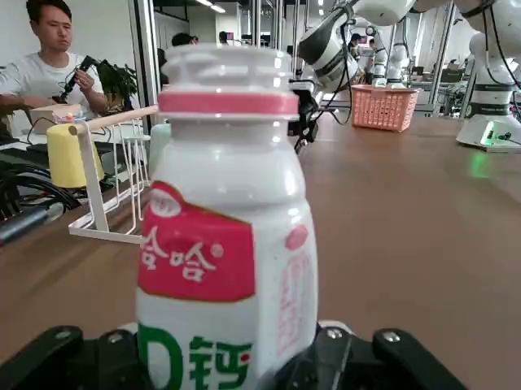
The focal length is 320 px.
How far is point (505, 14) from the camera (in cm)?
90.9
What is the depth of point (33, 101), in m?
1.465
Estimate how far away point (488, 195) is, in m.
0.689
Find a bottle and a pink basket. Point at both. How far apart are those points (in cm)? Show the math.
Bottle: at (226, 290), depth ~ 8.0 cm
Pink basket: at (384, 109), depth ~ 134.1 cm
Difference in the image plane ~ 67.1 cm
Depth difference = 134.1 - 8.0 = 126.1 cm
Straight-line distance = sqrt(difference in the image plane**2 + depth difference**2) = sqrt(67.1**2 + 126.1**2) = 142.8 cm
